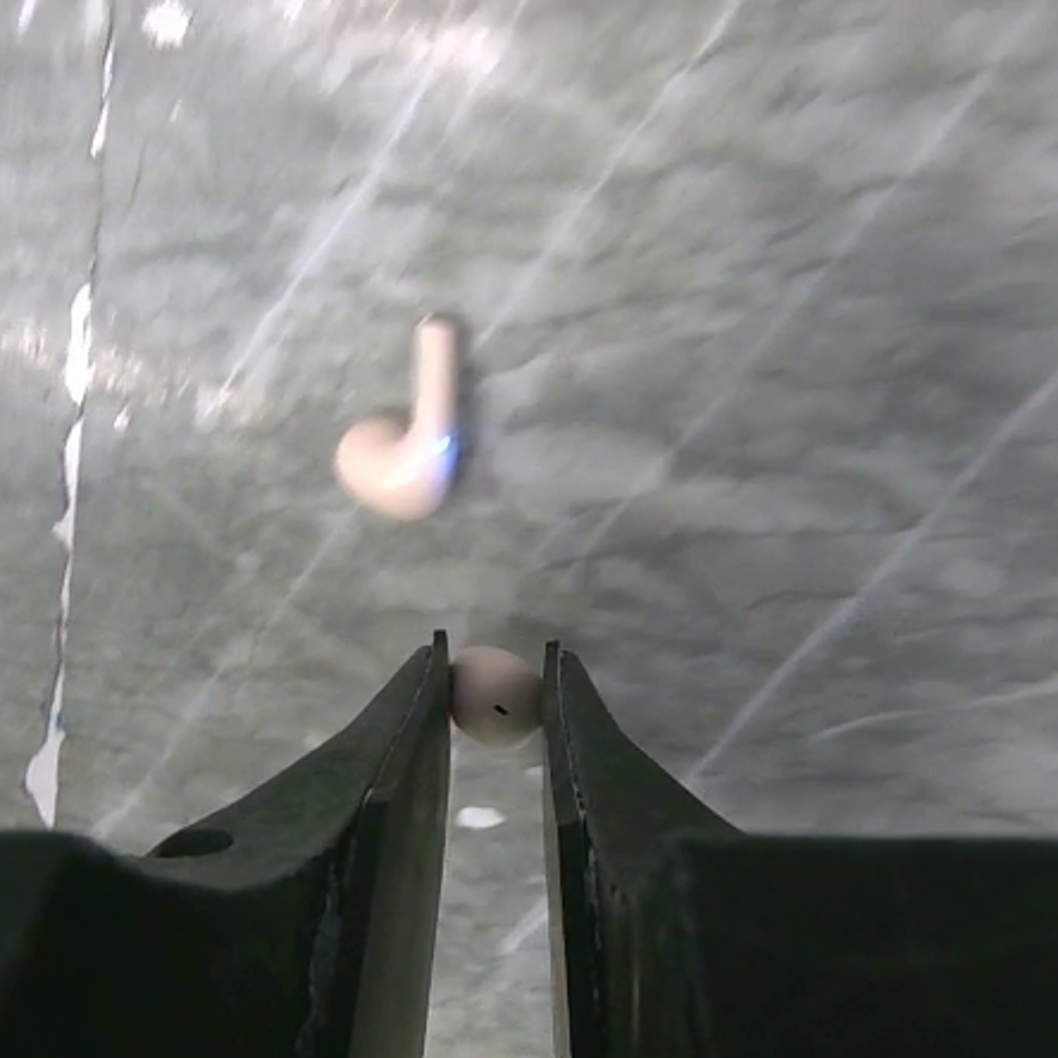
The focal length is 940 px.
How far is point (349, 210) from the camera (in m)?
0.144
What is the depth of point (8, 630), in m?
0.175
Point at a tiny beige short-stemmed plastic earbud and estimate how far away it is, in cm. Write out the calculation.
Position in the image: (399, 470)
Endpoints: (368, 507), (457, 374)
Apparent size = √((457 - 368)² + (507 - 374)²) = 160 px
Physical size ≈ 2.5 cm
Distance from the camera = focal length × physical size / apparent size = 940 × 2.5 / 160 = 14.7 cm
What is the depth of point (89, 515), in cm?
16.5
